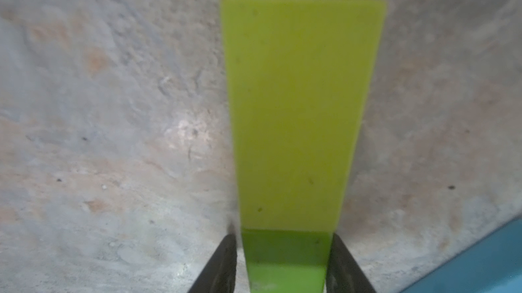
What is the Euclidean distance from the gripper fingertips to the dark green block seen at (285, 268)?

~16mm

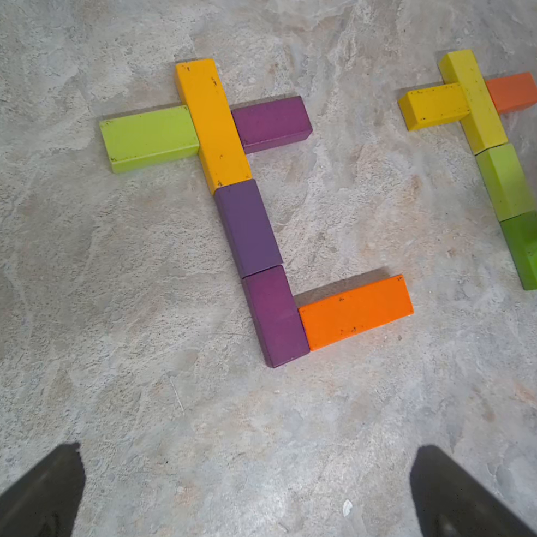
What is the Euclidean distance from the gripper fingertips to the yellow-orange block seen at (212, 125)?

~207mm

